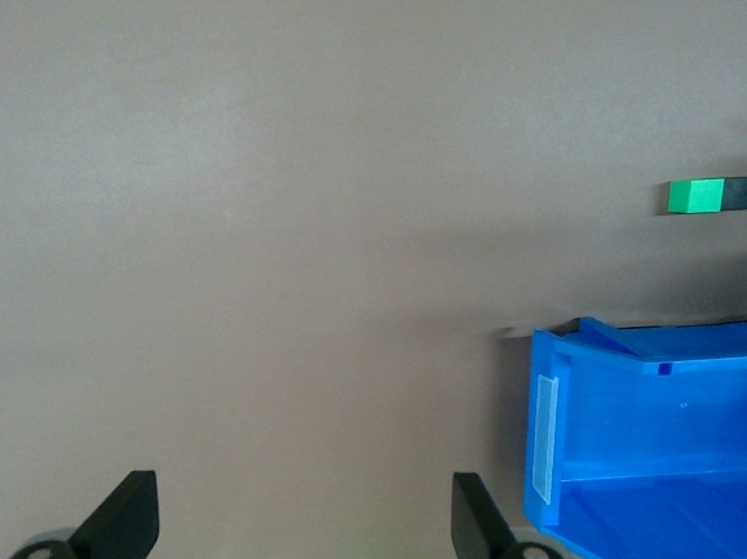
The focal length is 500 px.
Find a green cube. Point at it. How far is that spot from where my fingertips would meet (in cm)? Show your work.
Where the fingertips would meet: pixel (305, 504), depth: about 16.4 cm
Green cube: pixel (697, 194), depth: about 53.6 cm
Forward = object depth - fingertip depth = 53.6 - 16.4 = 37.2 cm
Right of the fingertips: about 39.9 cm
Down from the fingertips: about -19.3 cm
Distance = sqrt(forward^2 + right^2 + down^2) = sqrt(37.2^2 + 39.9^2 + (-19.3)^2) = 57.9 cm
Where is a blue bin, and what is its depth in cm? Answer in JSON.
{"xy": [636, 448], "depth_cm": 63.9}
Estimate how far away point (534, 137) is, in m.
0.546
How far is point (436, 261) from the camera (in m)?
0.579
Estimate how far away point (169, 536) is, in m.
0.666
